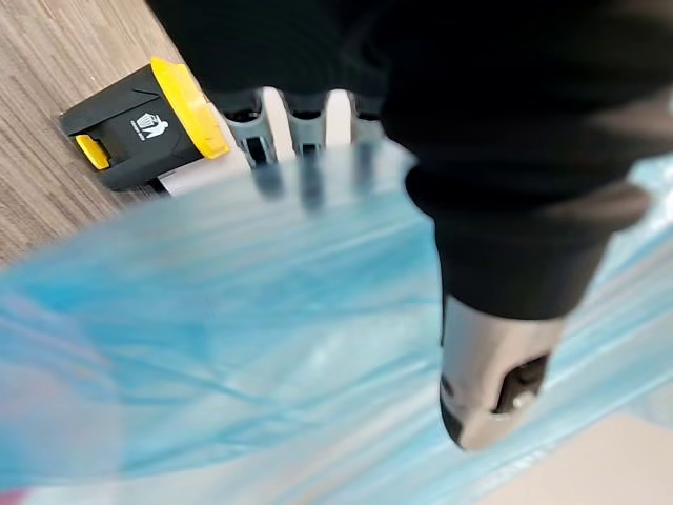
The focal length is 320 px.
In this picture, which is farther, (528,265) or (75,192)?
(75,192)

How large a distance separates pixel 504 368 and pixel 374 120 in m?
0.09

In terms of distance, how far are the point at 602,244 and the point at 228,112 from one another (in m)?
0.11

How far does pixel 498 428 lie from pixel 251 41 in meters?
0.12

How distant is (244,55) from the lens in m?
0.07

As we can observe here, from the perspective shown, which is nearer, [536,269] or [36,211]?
[536,269]

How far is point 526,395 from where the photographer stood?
0.280ft

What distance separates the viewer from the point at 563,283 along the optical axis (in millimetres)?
57

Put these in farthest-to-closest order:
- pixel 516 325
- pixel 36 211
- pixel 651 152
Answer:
pixel 36 211
pixel 516 325
pixel 651 152

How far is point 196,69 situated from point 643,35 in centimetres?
8.8

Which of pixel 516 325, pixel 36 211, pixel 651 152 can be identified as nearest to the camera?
pixel 651 152

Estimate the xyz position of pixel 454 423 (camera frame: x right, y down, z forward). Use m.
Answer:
(0.037, 0.055, 0.106)

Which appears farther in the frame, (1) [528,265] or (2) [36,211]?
(2) [36,211]

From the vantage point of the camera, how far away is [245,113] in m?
0.11

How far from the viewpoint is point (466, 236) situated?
61mm

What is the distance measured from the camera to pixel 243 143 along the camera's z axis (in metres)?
0.12

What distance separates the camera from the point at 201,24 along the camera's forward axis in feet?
0.20

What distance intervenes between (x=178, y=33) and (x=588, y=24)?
2.93 inches

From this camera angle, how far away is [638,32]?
4.3cm

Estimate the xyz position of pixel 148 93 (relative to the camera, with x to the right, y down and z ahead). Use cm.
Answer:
(-56.9, -48.3, 91.3)

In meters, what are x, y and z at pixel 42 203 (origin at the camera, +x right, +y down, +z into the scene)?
(-0.790, -0.148, 0.816)

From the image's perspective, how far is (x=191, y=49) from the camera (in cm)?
7.2
